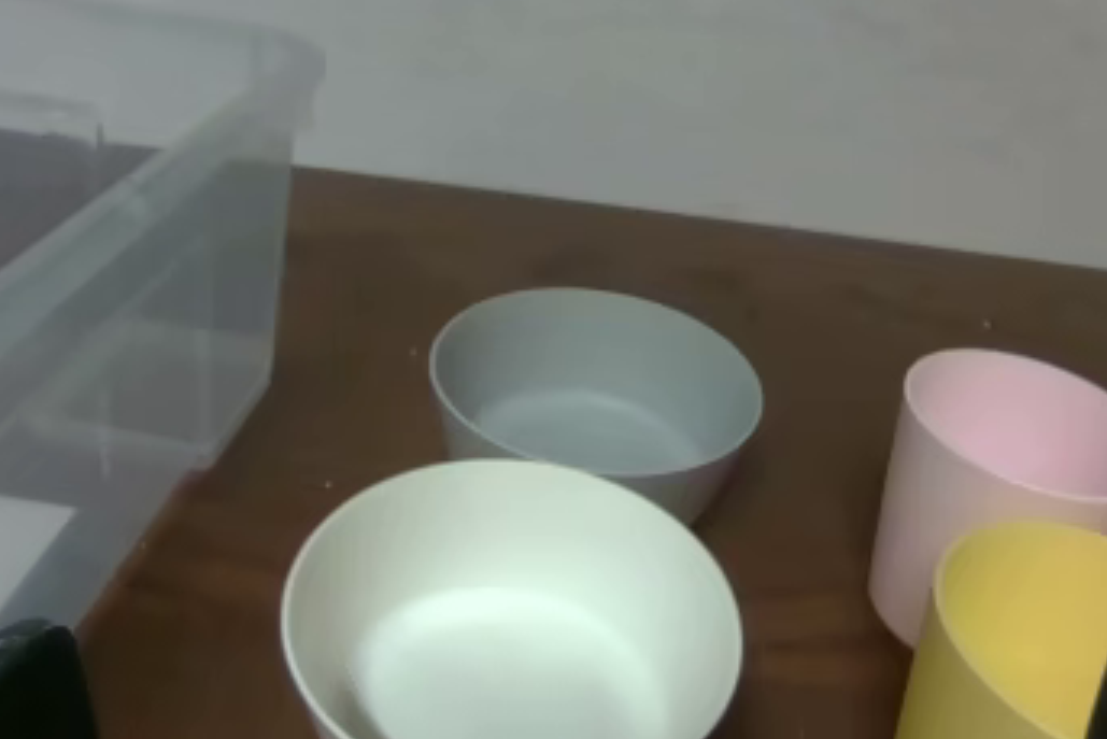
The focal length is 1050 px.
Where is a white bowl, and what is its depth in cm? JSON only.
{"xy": [508, 601], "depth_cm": 31.8}
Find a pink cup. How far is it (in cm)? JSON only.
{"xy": [1024, 443], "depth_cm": 34.9}
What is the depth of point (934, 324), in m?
0.54
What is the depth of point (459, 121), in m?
0.59
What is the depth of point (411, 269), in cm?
51.9
